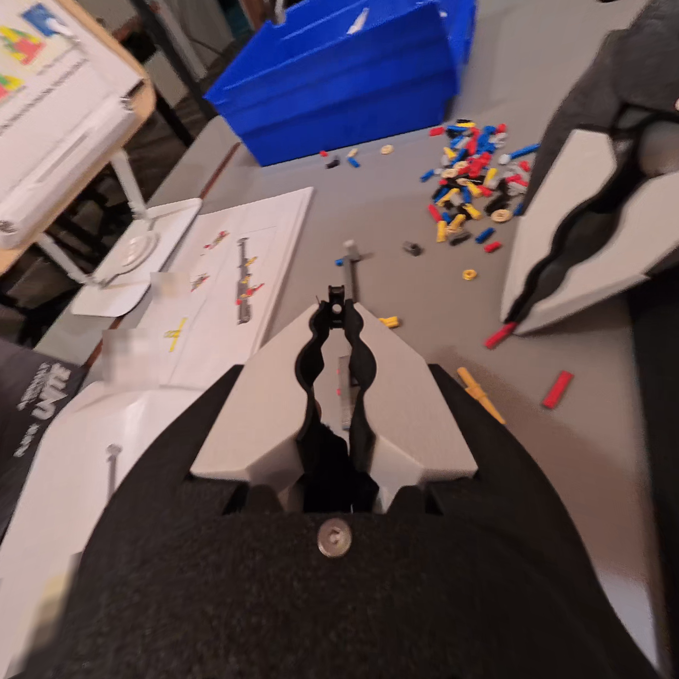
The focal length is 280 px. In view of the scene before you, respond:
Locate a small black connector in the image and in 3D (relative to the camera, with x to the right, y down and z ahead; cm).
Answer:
(336, 295), at (-0.2, -2.2, 14.3)

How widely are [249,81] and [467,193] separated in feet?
0.91

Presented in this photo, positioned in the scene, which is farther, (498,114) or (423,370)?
(498,114)

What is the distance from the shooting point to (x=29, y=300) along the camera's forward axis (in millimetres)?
2047

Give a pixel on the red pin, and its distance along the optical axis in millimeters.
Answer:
(499, 335), 182 millimeters

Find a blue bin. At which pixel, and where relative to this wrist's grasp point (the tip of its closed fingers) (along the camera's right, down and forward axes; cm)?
(338, 81), offset (-0.1, -25.9, 14.9)

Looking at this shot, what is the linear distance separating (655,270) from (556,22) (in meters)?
0.41

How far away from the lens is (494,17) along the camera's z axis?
0.39 metres

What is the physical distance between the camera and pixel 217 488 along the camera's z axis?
0.200 ft

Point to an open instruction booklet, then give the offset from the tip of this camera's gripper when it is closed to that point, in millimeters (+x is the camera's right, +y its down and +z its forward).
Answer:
(227,279), offset (-127, -54, 171)

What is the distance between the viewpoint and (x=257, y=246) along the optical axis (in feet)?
1.09

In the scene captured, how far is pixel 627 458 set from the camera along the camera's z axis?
13.7cm

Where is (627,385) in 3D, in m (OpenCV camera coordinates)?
(0.152, 0.024, 0.150)

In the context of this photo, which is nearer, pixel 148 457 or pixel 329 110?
pixel 148 457

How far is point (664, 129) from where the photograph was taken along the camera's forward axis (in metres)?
0.12

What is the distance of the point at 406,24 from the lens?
24.8 cm

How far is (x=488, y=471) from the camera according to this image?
0.06 metres

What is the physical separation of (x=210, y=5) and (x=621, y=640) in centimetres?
659.6

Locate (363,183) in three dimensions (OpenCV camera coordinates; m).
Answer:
(0.027, -0.175, 0.320)

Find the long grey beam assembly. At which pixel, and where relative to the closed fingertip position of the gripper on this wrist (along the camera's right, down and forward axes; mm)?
(350, 257), offset (10, -61, 108)

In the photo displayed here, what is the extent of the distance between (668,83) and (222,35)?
643.5 cm

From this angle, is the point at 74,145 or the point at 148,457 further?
the point at 74,145
